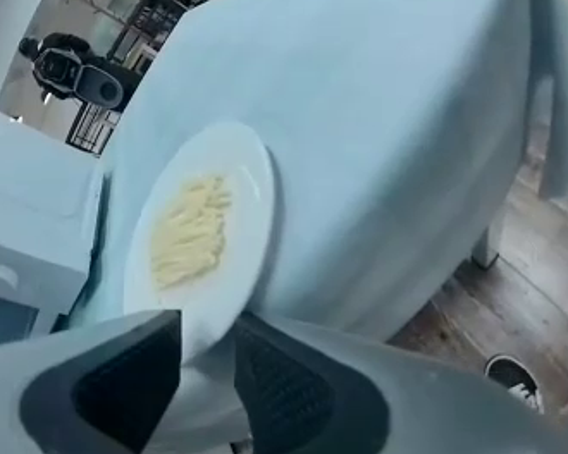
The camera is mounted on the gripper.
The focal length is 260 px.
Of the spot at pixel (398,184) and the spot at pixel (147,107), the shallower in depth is the spot at pixel (398,184).
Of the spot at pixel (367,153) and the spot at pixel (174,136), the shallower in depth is the spot at pixel (367,153).
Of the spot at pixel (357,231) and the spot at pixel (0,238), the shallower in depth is the spot at pixel (357,231).
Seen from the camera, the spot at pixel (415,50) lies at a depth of 9.1 cm.
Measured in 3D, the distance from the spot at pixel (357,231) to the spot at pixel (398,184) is 2.1 cm.
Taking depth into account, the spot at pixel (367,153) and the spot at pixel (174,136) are 21.5 cm apart.
